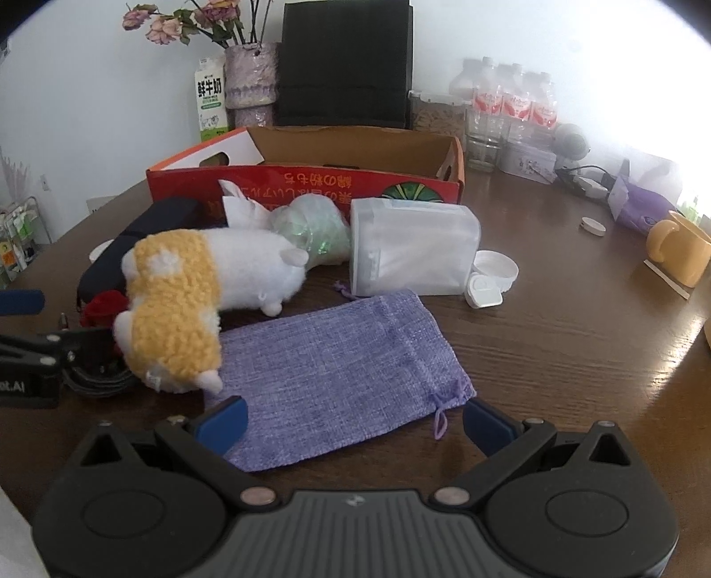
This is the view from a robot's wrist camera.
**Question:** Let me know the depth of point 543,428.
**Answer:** 0.079 m

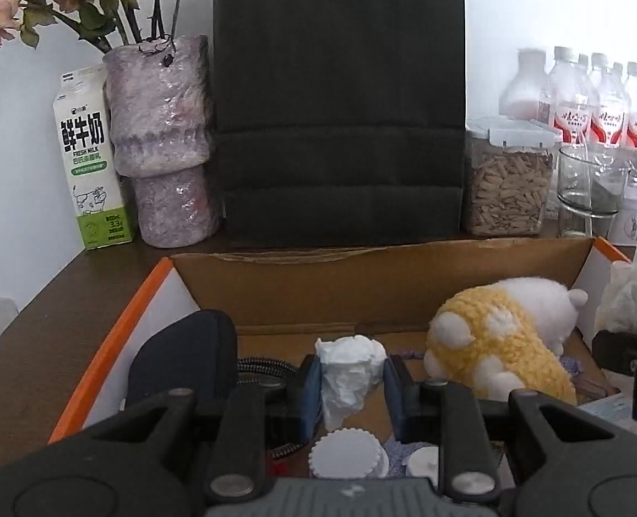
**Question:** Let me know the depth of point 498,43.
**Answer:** 0.436 m

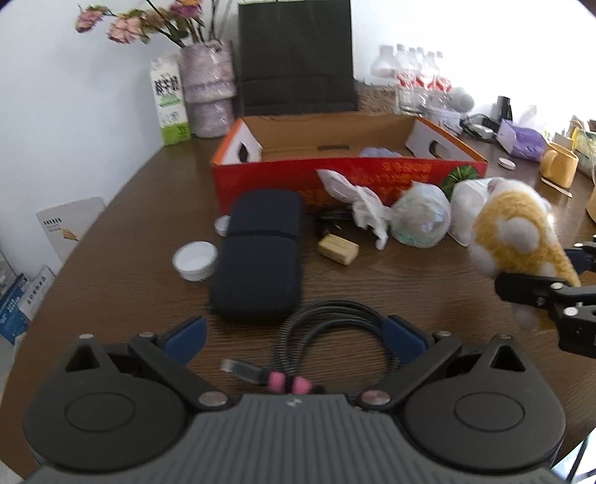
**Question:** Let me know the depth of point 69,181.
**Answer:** 0.746 m

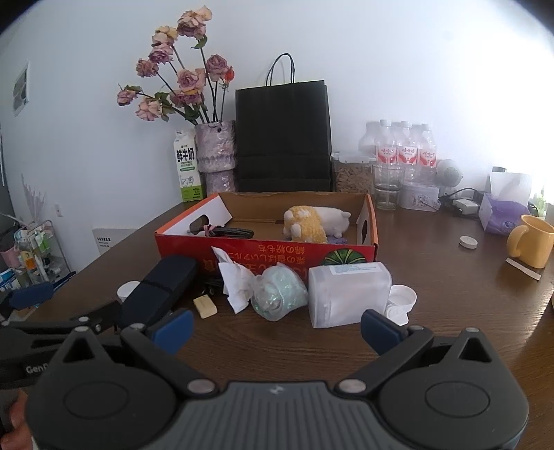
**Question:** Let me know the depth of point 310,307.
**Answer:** 0.279 m

